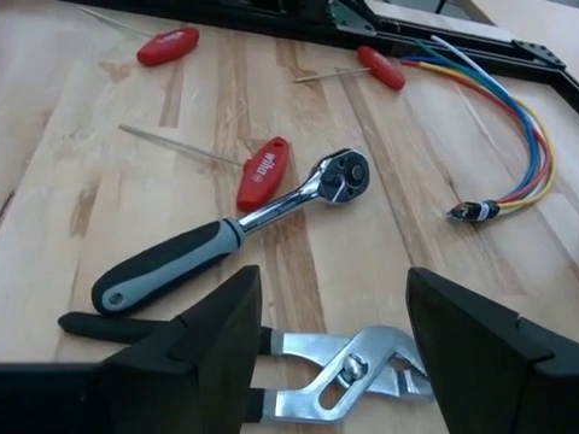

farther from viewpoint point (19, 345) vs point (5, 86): point (5, 86)
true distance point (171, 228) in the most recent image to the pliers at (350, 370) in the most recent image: 133mm
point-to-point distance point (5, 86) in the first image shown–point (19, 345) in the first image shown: 213mm
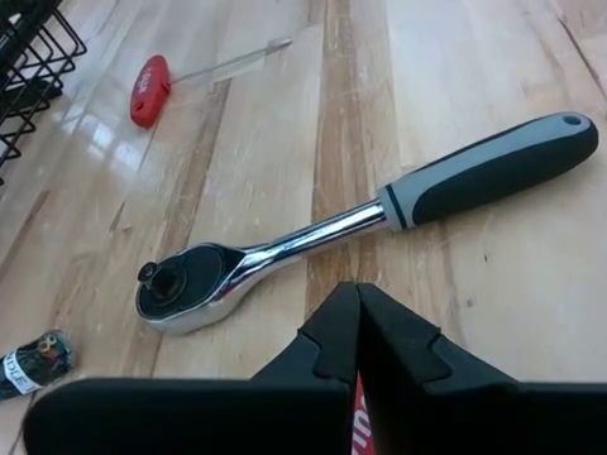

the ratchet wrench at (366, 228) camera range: 166mm
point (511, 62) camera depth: 201mm
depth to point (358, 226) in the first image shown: 277mm
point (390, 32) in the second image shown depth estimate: 253mm
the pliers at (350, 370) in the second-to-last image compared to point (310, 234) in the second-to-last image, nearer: the pliers at (350, 370) in the second-to-last image
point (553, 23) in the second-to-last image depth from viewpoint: 834mm
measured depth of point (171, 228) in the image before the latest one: 241mm
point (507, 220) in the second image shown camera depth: 156mm
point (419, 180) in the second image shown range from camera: 156mm
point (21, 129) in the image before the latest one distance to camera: 269mm
